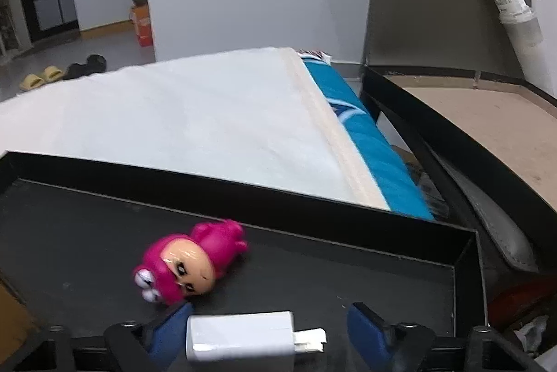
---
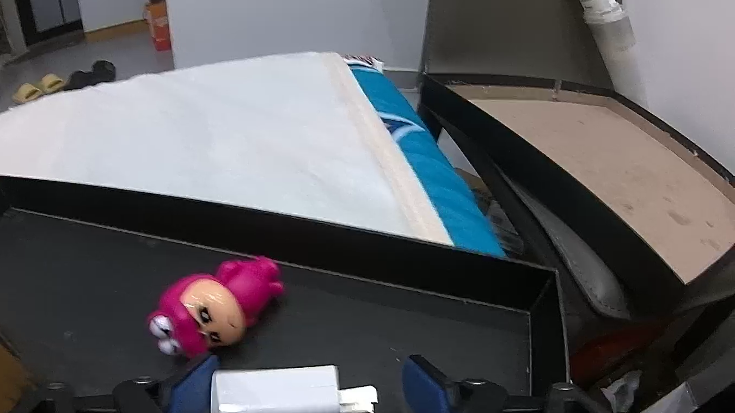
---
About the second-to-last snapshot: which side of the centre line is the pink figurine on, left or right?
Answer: Left
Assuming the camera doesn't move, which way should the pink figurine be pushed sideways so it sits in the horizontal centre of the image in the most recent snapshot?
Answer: Right
